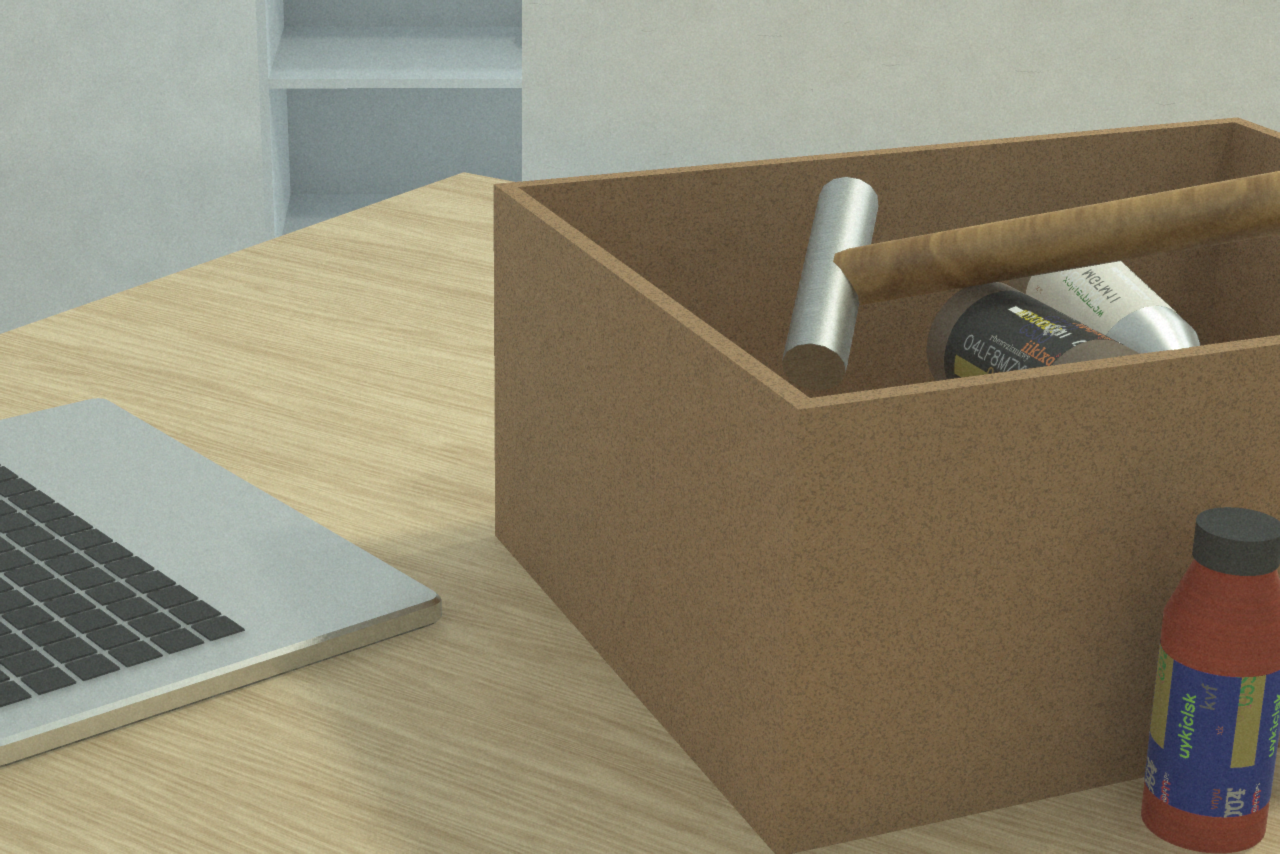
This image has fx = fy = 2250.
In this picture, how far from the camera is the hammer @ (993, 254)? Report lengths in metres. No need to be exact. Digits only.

0.94

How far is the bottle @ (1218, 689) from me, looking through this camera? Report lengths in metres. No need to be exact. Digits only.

0.79

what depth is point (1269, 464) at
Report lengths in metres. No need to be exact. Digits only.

0.83

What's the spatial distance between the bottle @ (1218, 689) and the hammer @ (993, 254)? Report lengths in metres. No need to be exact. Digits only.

0.23

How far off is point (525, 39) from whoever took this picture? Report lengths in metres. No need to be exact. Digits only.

1.72

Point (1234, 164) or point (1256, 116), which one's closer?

point (1234, 164)

